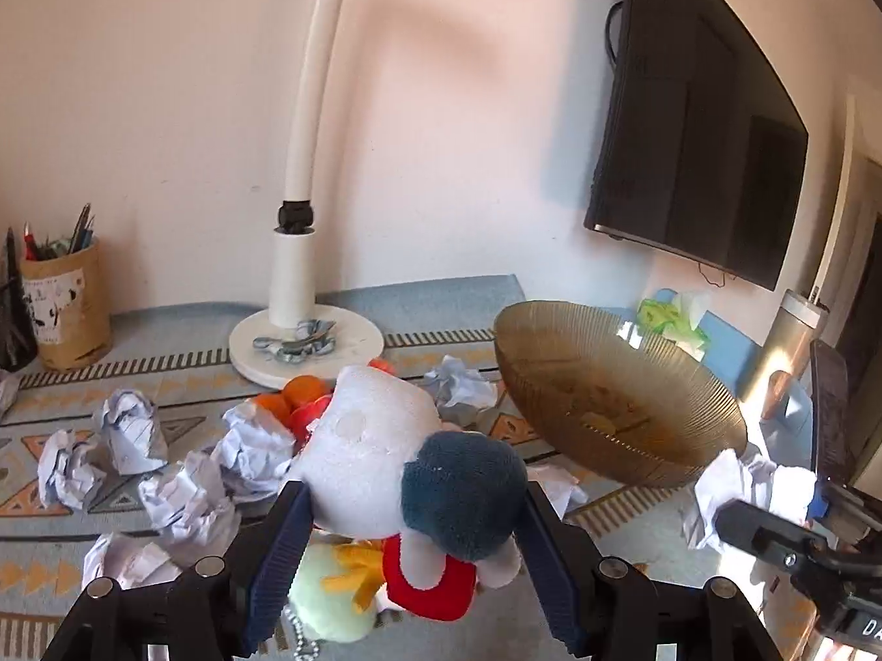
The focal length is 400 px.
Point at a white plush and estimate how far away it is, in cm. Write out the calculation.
Location: (379, 418)
Edges: (332, 532), (398, 378)
Apparent size = √((398 - 332)² + (532 - 378)²) = 168 px
True size ≈ 5.3 cm
Distance = focal length · true size / apparent size = 400 · 5.3 / 168 = 12.6 cm
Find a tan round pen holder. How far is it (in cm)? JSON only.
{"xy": [71, 307], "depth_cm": 28.2}
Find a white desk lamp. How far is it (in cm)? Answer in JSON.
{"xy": [292, 292], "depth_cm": 38.6}
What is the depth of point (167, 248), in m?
0.38
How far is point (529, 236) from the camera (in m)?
0.55
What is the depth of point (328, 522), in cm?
11.1
